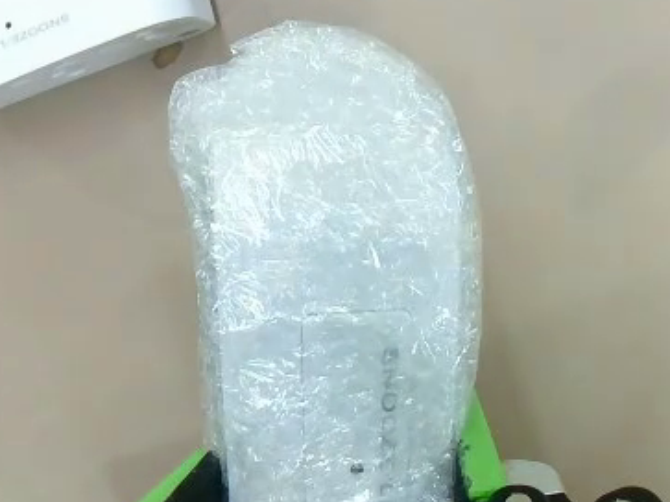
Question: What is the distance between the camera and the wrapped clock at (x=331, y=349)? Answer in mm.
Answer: 119 mm

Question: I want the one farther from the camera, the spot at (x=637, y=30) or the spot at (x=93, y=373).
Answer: the spot at (x=93, y=373)

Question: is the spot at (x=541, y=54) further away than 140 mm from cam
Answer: yes

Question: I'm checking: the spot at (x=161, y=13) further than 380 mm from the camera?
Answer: no

